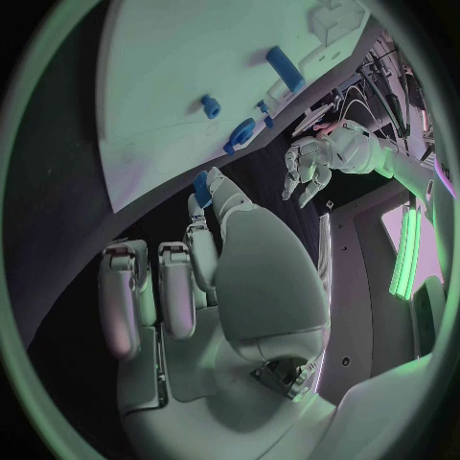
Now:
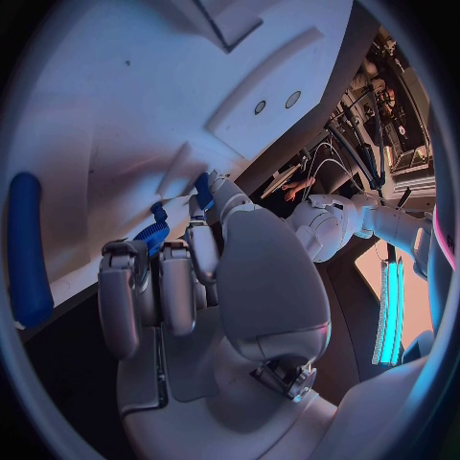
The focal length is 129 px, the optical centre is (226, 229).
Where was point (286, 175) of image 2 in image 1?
[318, 114]
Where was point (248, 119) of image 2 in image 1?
[315, 63]
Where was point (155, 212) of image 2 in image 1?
[261, 104]
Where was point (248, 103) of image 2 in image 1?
[318, 56]
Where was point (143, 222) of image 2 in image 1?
[249, 112]
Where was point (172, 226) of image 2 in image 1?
hidden
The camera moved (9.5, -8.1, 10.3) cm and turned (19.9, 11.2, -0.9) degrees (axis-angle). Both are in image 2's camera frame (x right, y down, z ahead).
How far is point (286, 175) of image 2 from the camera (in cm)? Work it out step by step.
Same point in image 1: (318, 114)
Lens distortion: too large to triangulate
Depth ≈ 136.5 cm
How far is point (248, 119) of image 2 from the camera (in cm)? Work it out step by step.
Same point in image 1: (315, 63)
Lens distortion: too large to triangulate
Depth ≈ 9.4 cm
